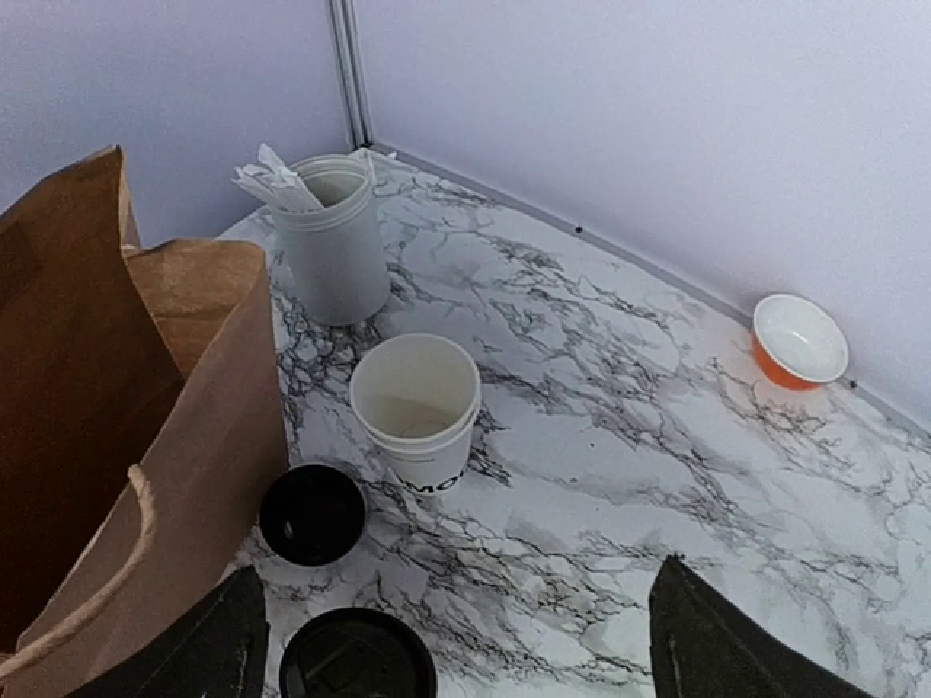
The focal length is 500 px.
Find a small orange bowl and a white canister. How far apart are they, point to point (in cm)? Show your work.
Small orange bowl: pixel (800, 345), depth ≈ 46.2 cm
White canister: pixel (335, 247), depth ≈ 46.7 cm
Gap across the image ≈ 50.4 cm
Depth gap = 46.7 − 46.2 = 0.5 cm
Total distance = √(gap across the image² + depth gap²) = √(50.4² + 0.5²) = 50.4 cm
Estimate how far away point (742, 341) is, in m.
0.50
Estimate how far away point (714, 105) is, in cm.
42.0
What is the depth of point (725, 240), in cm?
50.8
